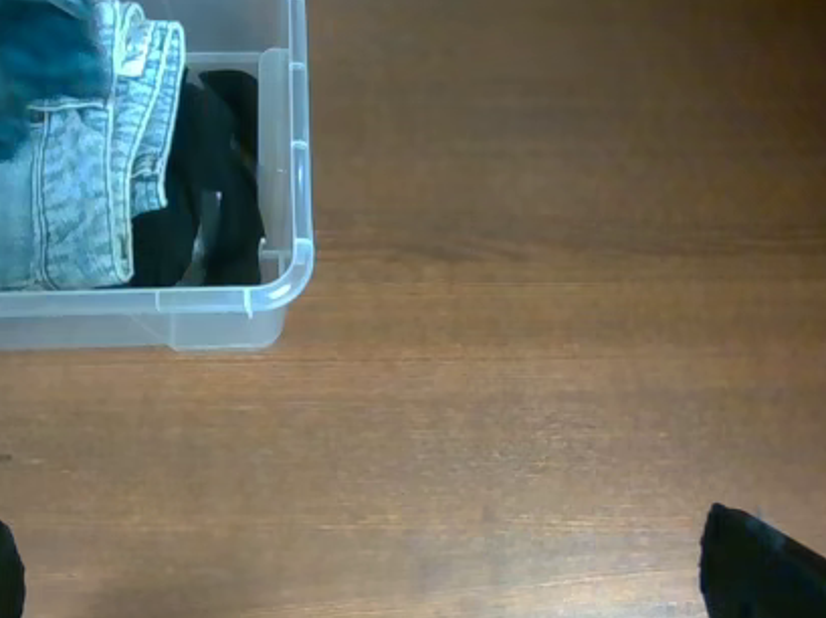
### How far forward, along the gripper's axis, is the light blue jeans at (17, 225) from the tips of the jaws?
A: 10 inches B: 18 inches
A

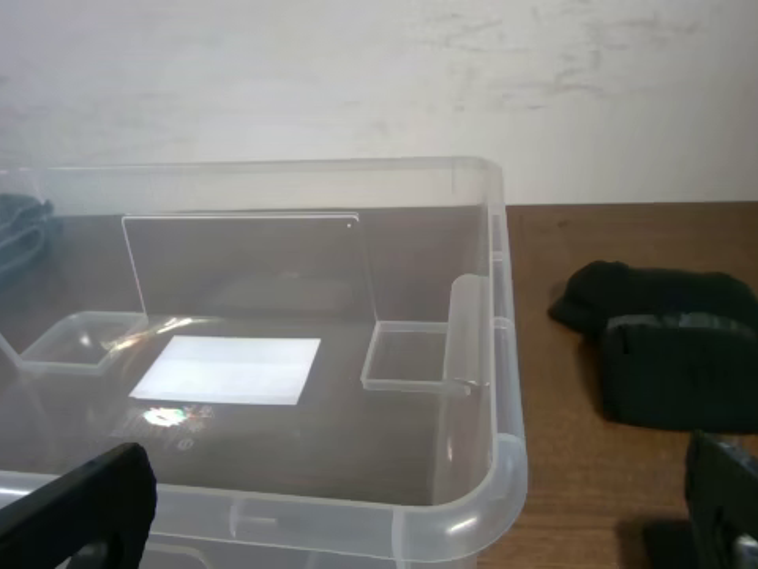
### How far forward, along the gripper's axis, is the container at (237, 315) from the tips of the jaws?
A: 12 inches B: 27 inches
A

